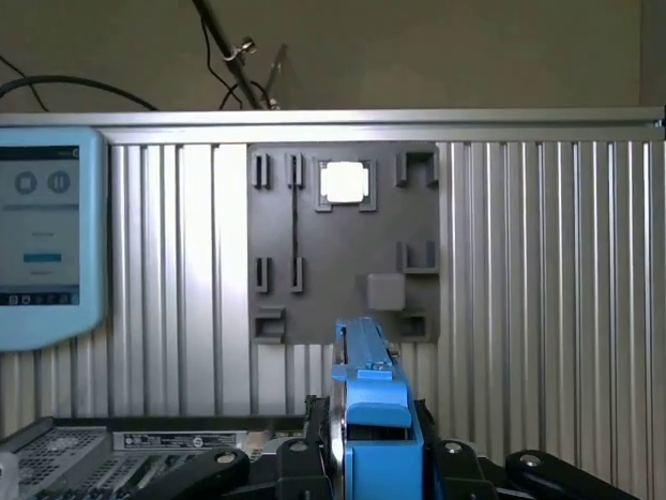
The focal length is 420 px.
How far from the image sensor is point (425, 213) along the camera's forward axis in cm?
45.9

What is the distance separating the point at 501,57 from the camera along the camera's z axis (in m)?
1.335

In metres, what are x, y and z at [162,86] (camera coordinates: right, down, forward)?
(-0.536, -0.514, 1.313)

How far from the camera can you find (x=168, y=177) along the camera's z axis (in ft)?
1.515

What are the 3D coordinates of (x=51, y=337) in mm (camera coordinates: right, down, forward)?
(-283, 89, 418)

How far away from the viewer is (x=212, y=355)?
45.9cm

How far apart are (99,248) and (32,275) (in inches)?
2.90

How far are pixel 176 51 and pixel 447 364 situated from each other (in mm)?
1294

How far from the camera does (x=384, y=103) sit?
1321mm

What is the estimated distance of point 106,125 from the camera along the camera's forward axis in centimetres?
46.2

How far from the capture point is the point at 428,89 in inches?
52.23

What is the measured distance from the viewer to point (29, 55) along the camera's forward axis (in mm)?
1316

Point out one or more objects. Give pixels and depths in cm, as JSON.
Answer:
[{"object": "fixture plate", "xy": [343, 248], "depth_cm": 45.6}, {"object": "disk", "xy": [369, 409], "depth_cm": 10.1}]

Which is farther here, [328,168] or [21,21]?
[21,21]

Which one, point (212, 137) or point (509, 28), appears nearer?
point (212, 137)

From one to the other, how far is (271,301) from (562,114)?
1.255 feet

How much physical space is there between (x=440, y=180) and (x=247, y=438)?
13.49 inches
